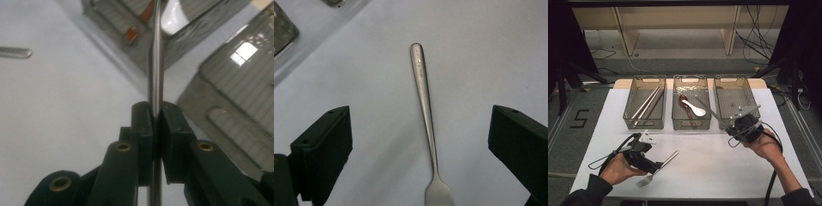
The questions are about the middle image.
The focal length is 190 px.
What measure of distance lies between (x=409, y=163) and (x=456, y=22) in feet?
0.507

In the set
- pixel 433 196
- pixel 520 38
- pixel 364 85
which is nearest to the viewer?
pixel 433 196

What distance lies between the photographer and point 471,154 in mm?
168

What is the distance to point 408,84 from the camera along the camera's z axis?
0.182 meters

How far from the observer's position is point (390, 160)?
0.164 m

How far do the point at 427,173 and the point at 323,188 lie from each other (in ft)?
0.357

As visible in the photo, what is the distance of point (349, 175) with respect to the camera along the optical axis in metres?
0.159

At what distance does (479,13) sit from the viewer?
20.6cm

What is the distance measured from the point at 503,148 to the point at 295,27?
0.209 m

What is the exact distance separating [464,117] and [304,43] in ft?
0.579

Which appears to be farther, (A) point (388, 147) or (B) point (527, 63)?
(B) point (527, 63)

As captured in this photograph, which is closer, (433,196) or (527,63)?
(433,196)

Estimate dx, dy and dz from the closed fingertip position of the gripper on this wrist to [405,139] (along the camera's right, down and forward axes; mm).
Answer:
(-11, 25, 55)

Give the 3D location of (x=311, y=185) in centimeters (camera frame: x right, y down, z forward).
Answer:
(-3.5, 2.9, 6.4)

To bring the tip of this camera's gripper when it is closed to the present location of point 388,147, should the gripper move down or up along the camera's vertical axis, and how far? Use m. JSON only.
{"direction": "down", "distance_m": 0.032}

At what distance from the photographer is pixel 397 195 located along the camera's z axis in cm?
15.7

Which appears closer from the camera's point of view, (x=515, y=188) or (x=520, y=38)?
(x=515, y=188)

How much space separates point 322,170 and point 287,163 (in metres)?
0.013

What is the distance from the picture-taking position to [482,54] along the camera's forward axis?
19.4 cm

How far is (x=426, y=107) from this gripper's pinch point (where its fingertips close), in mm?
63

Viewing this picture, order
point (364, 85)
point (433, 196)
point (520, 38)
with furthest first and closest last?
point (520, 38) → point (364, 85) → point (433, 196)

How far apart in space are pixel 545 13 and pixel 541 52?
4.8 cm

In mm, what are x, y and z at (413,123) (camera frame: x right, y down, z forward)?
(2, 19, 173)

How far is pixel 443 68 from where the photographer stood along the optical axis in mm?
188

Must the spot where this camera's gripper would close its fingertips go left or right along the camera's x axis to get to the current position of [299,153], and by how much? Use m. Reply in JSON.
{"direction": "left", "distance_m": 0.044}

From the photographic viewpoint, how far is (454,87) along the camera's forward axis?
18.3 centimetres

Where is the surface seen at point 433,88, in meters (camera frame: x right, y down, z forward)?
(0.021, -0.014, 0.182)
